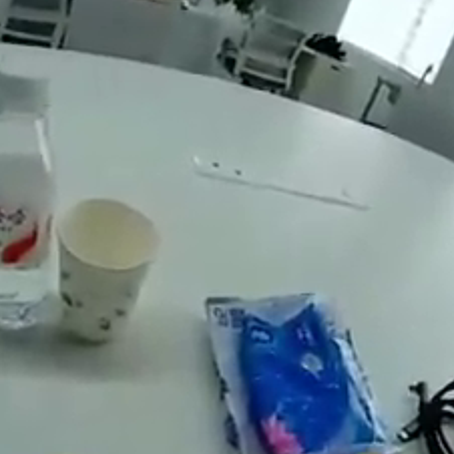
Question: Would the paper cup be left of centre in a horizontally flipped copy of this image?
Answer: no

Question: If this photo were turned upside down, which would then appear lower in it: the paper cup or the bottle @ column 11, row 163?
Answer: the bottle

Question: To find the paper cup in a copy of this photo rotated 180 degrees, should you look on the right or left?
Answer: right

